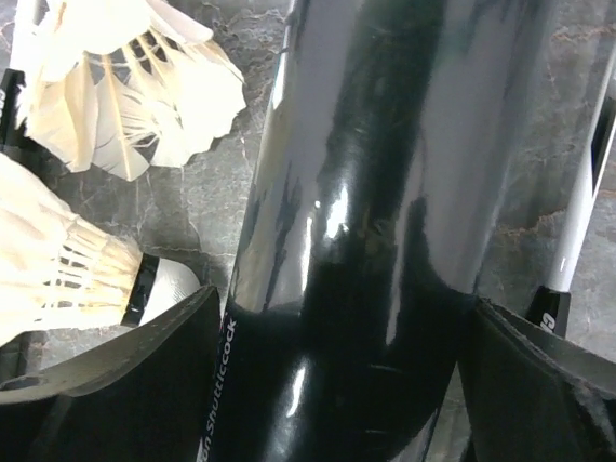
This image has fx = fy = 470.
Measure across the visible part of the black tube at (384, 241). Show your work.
Actual size ≈ 6.0 cm
Opposite edges: (248, 211), (481, 263)
Apparent size = √((481 - 248)² + (263 - 211)²) = 239 px
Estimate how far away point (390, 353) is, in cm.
10.8
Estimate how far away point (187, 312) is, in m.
0.118
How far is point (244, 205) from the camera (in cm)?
17.2
